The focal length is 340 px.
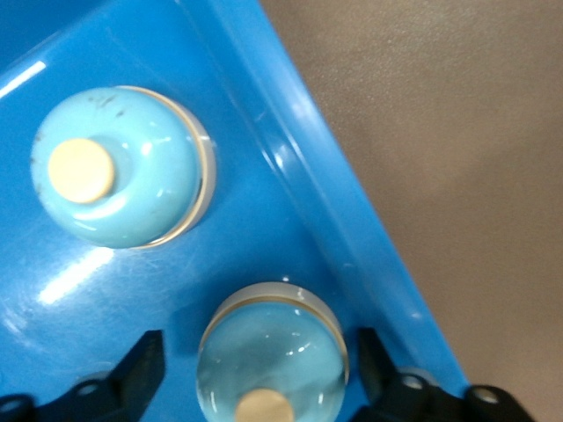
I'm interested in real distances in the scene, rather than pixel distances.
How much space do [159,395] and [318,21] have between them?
0.18m

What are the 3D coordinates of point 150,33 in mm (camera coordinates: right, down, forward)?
(-55, -74, 139)

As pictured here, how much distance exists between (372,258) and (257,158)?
6.2 cm

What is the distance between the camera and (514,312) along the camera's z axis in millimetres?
151

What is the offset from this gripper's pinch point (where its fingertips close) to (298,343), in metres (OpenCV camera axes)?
(0.016, -0.013, -0.043)

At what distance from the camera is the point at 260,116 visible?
12.6 centimetres

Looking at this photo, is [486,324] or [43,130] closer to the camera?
[43,130]

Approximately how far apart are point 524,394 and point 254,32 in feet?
0.63

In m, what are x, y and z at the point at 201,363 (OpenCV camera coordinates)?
(-0.031, 0.058, 0.129)

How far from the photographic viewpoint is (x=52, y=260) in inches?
6.00

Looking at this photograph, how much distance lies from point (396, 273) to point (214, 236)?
0.251ft

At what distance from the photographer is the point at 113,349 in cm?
15.7

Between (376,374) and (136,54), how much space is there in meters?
0.16

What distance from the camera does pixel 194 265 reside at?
0.15 m

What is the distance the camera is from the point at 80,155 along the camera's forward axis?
0.10 metres

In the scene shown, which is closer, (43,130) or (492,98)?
(43,130)

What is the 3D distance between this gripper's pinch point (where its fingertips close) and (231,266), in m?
0.04

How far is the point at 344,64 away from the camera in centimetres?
14.1

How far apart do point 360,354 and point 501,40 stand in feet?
0.46

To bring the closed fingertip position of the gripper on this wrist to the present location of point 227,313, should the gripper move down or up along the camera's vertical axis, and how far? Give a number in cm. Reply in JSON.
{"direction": "up", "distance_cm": 1.9}

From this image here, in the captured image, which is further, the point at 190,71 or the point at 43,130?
the point at 190,71

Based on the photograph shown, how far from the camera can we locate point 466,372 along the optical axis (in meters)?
0.16

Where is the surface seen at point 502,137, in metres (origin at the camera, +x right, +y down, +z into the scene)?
(0.092, -0.031, 0.142)

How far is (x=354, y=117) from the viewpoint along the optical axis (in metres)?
0.14

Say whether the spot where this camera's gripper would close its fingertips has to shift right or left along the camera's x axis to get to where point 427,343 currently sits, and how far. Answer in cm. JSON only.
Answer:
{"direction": "right", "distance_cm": 6.1}
